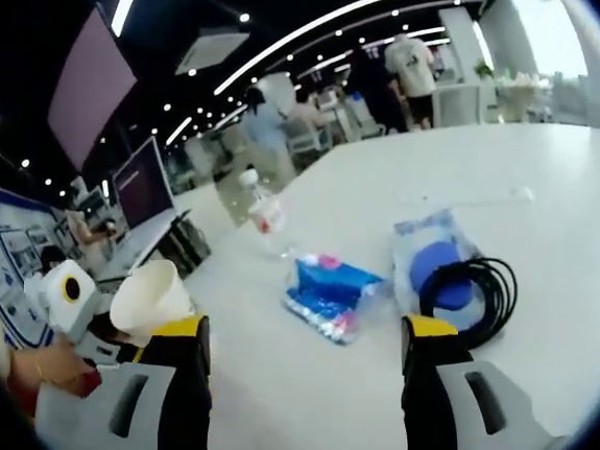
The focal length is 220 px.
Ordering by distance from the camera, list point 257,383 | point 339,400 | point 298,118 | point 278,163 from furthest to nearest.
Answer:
point 278,163
point 298,118
point 257,383
point 339,400

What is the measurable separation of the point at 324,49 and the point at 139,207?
216.59 inches

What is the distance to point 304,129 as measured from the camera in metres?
2.74

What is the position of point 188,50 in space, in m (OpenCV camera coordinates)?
(-1.479, -2.272, 1.937)

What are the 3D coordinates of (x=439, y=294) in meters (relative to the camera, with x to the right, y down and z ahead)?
(0.155, 0.079, 0.202)

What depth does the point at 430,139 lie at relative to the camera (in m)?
0.66

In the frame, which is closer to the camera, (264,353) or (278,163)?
(264,353)

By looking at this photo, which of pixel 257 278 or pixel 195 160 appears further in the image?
pixel 195 160

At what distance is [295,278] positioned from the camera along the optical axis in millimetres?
362

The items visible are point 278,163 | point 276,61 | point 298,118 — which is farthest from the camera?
point 276,61

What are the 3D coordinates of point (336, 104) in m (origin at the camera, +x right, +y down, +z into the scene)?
(0.572, -1.898, 3.102)

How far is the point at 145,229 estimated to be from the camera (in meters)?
0.56

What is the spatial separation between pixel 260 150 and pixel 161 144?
3.23m

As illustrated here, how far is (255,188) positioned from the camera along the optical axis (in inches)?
14.78

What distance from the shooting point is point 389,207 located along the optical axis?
41.9 centimetres

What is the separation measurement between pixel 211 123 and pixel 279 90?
1785mm

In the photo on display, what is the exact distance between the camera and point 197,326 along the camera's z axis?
0.10m

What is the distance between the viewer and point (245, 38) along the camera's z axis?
92.82 inches

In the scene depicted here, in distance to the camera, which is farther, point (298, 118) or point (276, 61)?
point (276, 61)

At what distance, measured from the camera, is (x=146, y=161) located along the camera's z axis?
20.62 inches

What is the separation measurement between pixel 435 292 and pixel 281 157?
2.90m

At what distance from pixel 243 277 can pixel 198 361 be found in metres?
0.36

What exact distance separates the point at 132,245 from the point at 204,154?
4906 millimetres
